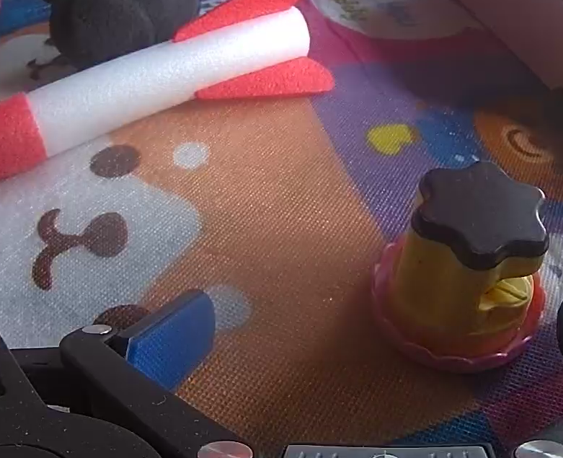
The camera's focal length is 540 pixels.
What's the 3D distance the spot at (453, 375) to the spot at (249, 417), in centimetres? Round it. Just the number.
6
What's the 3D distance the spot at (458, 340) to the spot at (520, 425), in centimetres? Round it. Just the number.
3
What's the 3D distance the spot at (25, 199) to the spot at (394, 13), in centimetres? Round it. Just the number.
26
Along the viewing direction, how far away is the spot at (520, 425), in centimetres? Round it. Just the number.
14
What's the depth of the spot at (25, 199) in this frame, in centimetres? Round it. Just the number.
21
